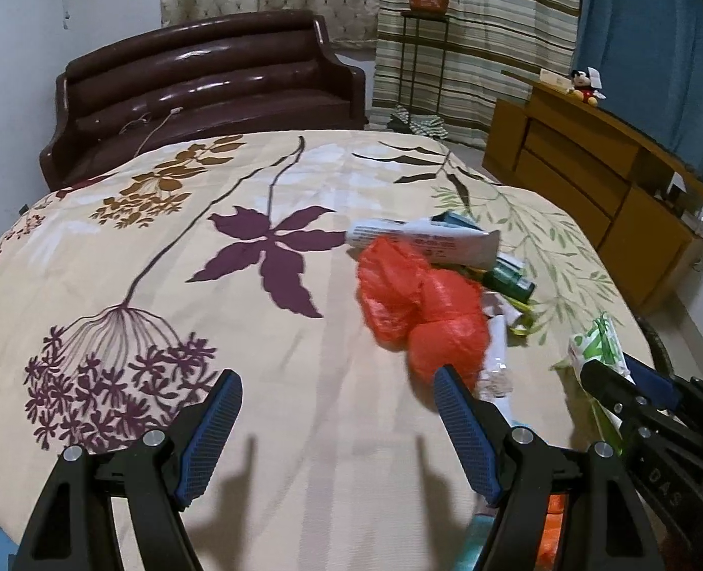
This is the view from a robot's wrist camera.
- Which has more distance from the camera: the point at (204,90) or the point at (240,367)?
- The point at (204,90)
- What's the depth to the point at (147,192) (millimeters)?
- ~294 mm
- Tell me the distance between the point at (385,120) and the point at (204,90). Report lengths in millimeters.
- ~1282 mm
- Estimate, in the real 3D scene, the distance from the point at (470,532) to the point at (516,361). Report lengths in millimeters.
- ~105 mm
- Report the point-to-point distance between the point at (240,367) and the point at (246,283). Report lengths in millimeters.
- ~64 mm
- Measured from the camera, is the point at (246,283) farther than the point at (470,532)? (Y/N)
- Y
- i need the depth for the point at (516,361)
Report lengths in millimeters.
- ~170 mm
- The point at (385,120): less than 1500 mm from camera? (Y/N)
- N
